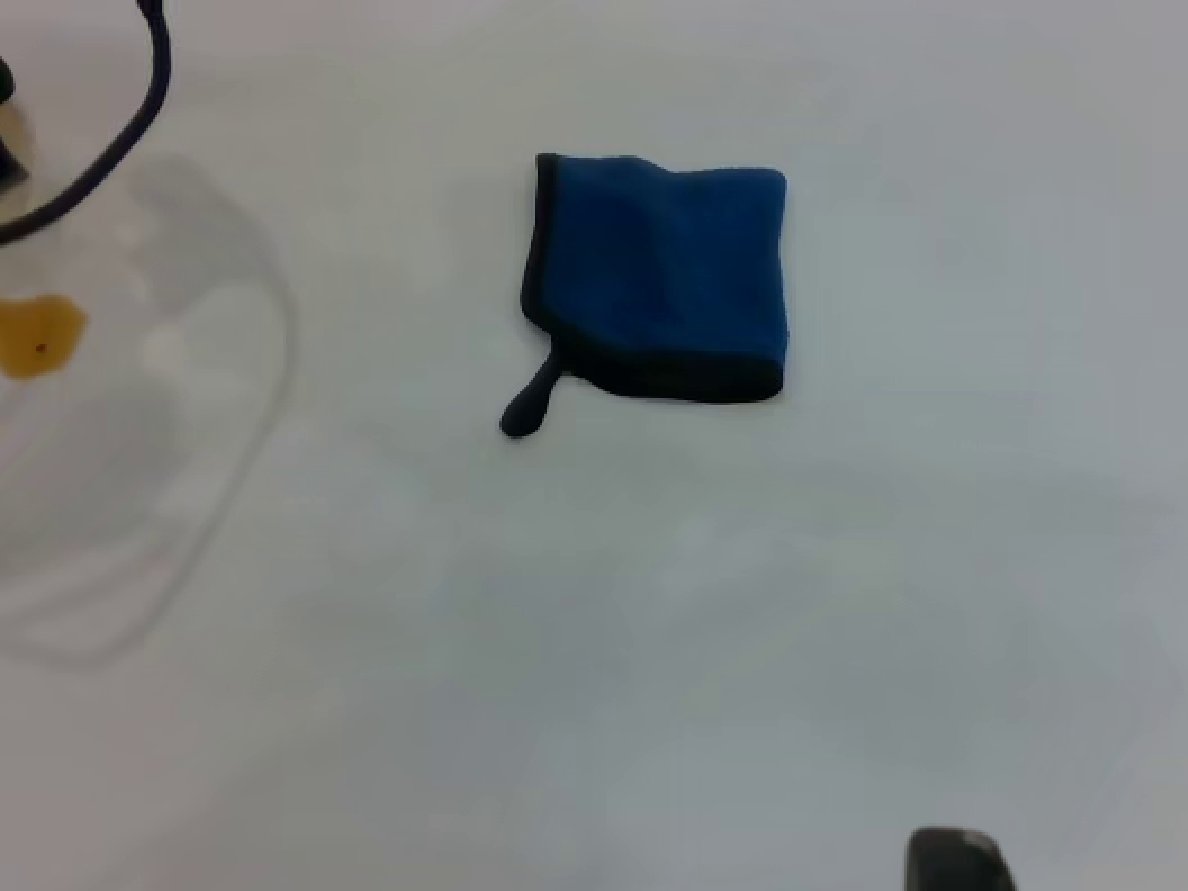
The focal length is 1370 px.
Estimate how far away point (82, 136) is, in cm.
63.4
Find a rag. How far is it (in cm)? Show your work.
Position in the image: (662, 271)
Endpoints: (520, 295), (783, 309)
Apparent span = √((783 − 520)² + (309 − 295)²) = 263 px
Physical span ≈ 11.1 cm
Depth = focal length × physical span ÷ apparent span = 1370 × 11.1 ÷ 263 = 57.8 cm
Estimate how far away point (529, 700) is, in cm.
50.4
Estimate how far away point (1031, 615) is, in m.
0.52
